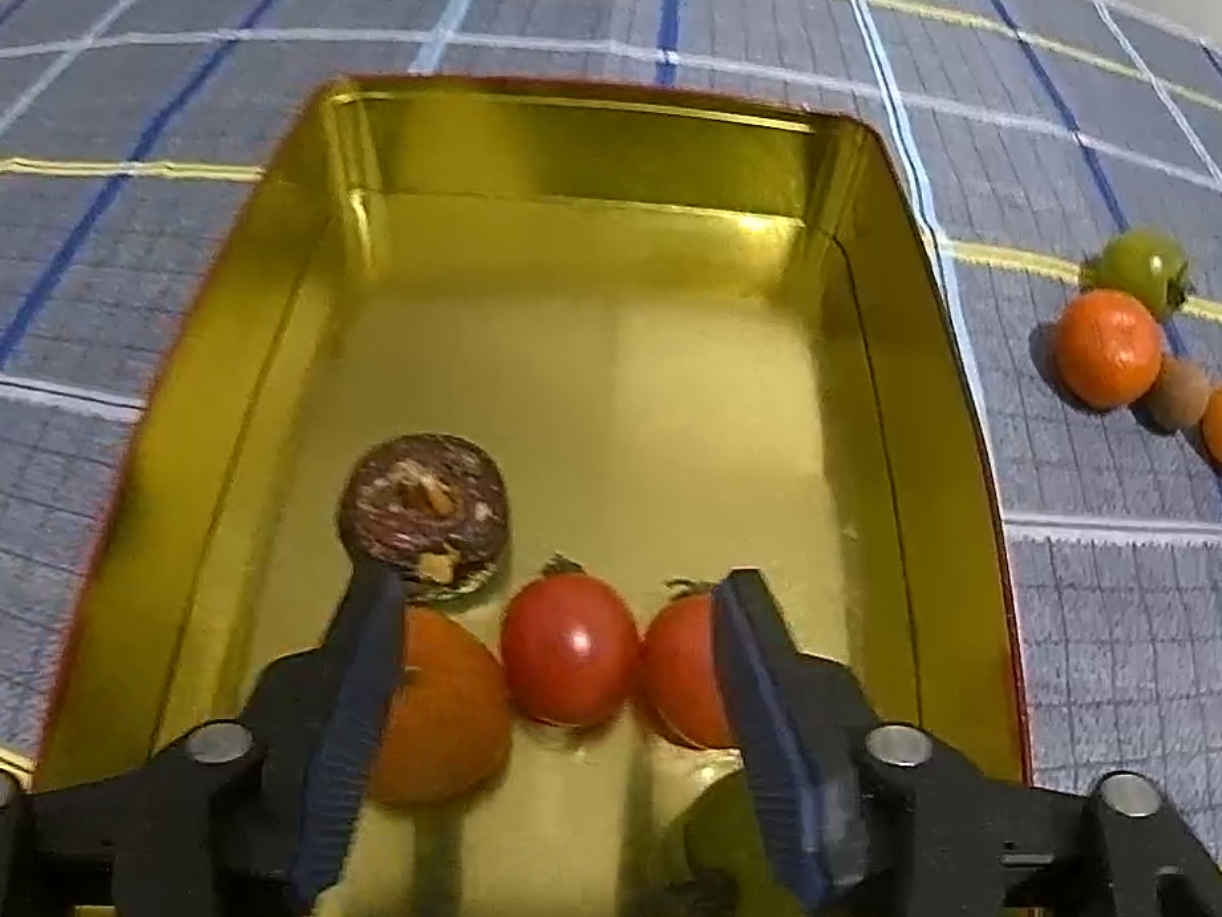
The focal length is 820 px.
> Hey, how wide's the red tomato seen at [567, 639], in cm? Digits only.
2.7
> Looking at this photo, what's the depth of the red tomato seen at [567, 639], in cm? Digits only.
15.2
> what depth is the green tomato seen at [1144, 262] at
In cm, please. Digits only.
23.0
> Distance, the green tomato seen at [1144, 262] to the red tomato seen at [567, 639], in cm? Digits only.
23.7
